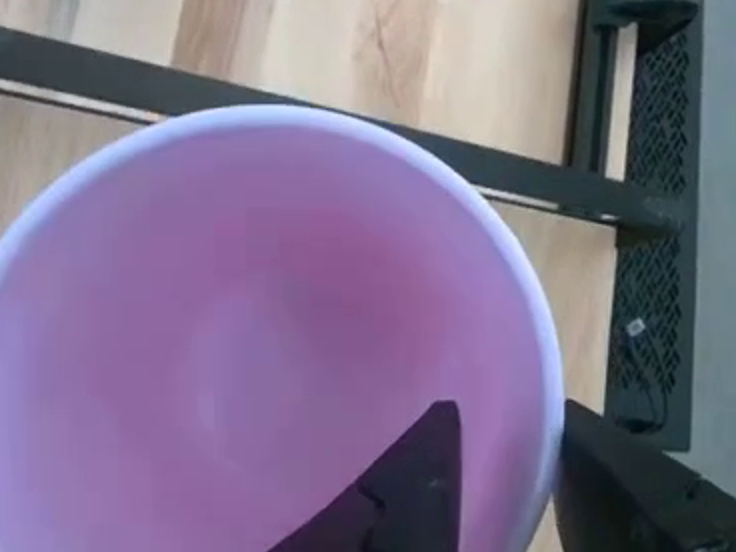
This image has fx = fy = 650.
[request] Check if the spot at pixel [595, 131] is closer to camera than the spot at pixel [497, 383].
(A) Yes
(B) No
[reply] (B) No
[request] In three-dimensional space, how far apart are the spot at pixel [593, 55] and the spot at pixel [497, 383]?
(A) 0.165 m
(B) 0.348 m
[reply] (B) 0.348 m
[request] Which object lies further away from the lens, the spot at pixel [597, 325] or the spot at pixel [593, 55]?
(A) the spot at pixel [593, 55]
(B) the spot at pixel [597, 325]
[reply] (A) the spot at pixel [593, 55]
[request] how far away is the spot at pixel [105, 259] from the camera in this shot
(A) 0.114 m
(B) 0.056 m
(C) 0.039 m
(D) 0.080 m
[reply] (A) 0.114 m
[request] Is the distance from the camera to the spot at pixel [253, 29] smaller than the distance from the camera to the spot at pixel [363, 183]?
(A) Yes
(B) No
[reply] (B) No
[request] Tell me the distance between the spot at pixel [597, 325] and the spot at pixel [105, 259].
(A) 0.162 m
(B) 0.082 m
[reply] (A) 0.162 m
